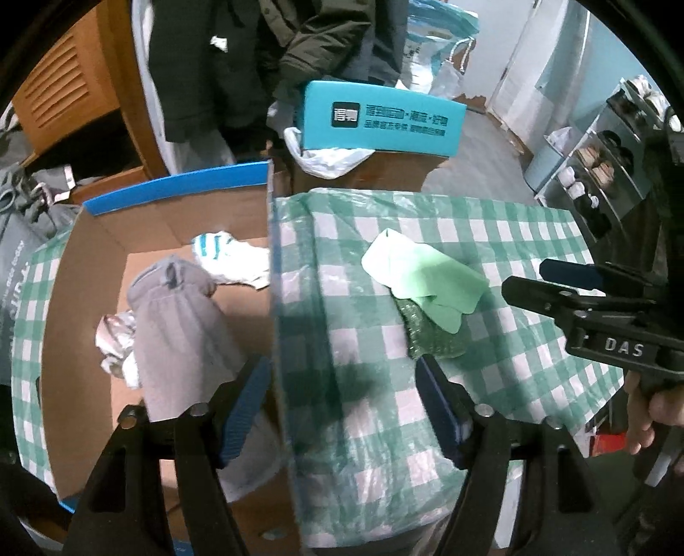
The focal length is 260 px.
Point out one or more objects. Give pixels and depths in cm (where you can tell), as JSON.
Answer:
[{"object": "grey garment", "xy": [179, 324], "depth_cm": 17.8}, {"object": "crumpled pale cloth", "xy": [113, 337]}, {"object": "light green cloth", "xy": [423, 273], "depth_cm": 27.8}, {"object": "blue-rimmed cardboard box", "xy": [273, 299], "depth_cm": 14.8}]

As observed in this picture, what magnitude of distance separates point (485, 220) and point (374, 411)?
31.4 cm

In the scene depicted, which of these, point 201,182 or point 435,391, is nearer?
point 435,391

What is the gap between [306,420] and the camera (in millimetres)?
213

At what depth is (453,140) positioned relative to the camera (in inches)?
18.51

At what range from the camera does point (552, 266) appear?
0.157 metres

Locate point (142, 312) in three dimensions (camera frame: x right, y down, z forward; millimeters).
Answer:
(-168, 21, 176)

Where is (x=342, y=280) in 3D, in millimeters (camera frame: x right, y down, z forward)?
(2, -8, 270)

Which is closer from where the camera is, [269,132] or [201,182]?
[201,182]

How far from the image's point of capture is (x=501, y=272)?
0.329 m

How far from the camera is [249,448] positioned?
134mm

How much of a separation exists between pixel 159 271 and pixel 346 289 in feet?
0.596

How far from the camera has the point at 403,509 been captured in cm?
17.8

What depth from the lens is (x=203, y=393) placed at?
0.155m

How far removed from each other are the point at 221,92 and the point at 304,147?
210mm

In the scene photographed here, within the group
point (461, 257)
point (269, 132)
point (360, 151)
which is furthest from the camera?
point (269, 132)

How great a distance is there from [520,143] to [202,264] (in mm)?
1876

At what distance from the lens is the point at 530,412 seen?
0.780 feet
